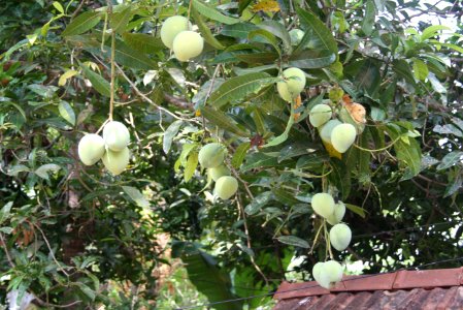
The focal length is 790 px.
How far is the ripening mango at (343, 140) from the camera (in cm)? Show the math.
Edge pixels: (343, 123), (343, 153)
Real span ~ 5.9 cm
Span in the image = 153 - 123 = 30 px
Distance from the camera = focal length * real span / span in the image = 790 * 5.9 / 30 = 155.4 cm
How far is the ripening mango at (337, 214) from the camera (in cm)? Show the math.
Edge pixels: (344, 203), (330, 225)
Real span ~ 6.0 cm
Span in the image = sqrt((344 - 330)**2 + (225 - 203)**2) = 26 px
Distance from the camera = focal length * real span / span in the image = 790 * 6.0 / 26 = 182.3 cm
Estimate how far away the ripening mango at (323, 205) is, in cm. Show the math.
Edge pixels: (324, 192), (324, 218)
Real span ~ 5.8 cm
Span in the image = 218 - 192 = 26 px
Distance from the camera = focal length * real span / span in the image = 790 * 5.8 / 26 = 176.2 cm
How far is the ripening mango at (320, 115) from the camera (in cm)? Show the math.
Edge pixels: (319, 103), (319, 127)
Real span ~ 5.0 cm
Span in the image = 127 - 103 = 24 px
Distance from the camera = focal length * real span / span in the image = 790 * 5.0 / 24 = 164.6 cm
